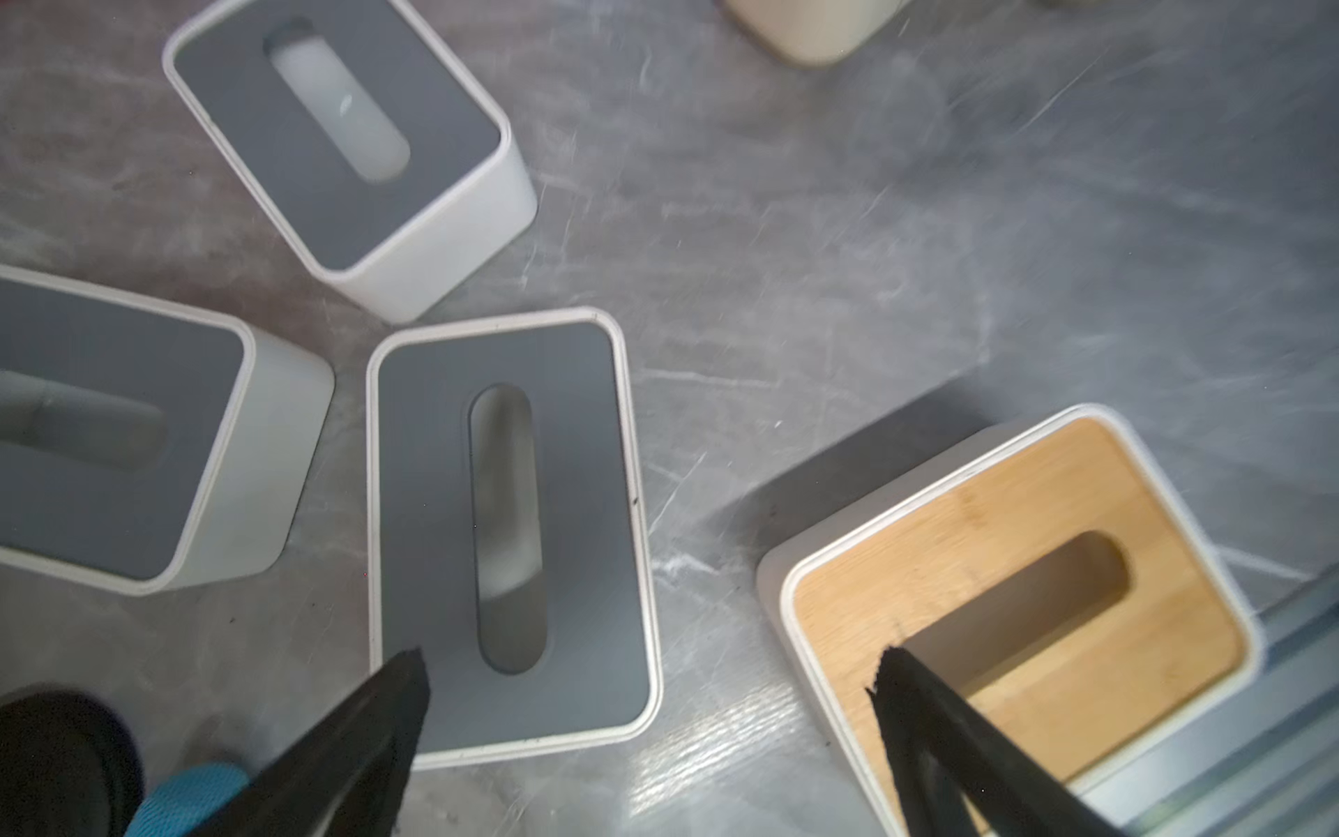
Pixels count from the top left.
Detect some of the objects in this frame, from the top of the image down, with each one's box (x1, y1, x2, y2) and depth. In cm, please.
- wooden lid tissue box: [757, 405, 1263, 835]; 20.8 cm
- blue round object: [125, 763, 249, 837]; 21.8 cm

